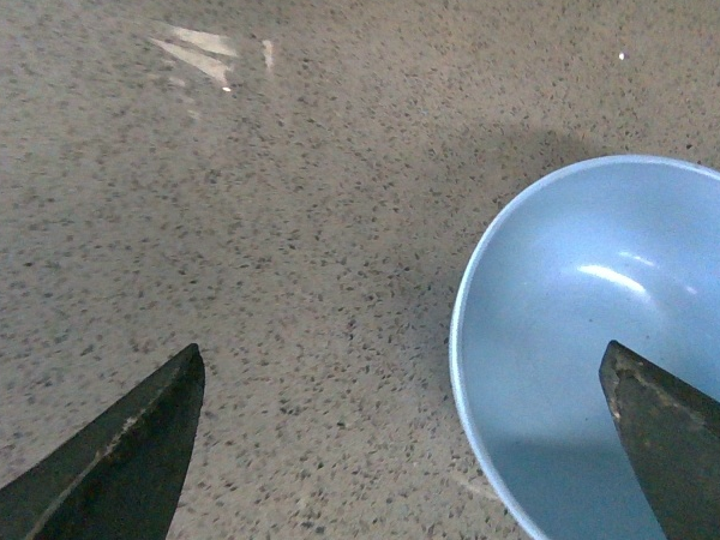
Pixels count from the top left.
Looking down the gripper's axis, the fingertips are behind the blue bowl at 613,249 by 9 centimetres.
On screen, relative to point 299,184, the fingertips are lower.
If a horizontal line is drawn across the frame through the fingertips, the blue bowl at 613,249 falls above it.
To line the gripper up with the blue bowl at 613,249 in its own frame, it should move 10 centimetres right and 2 centimetres down.
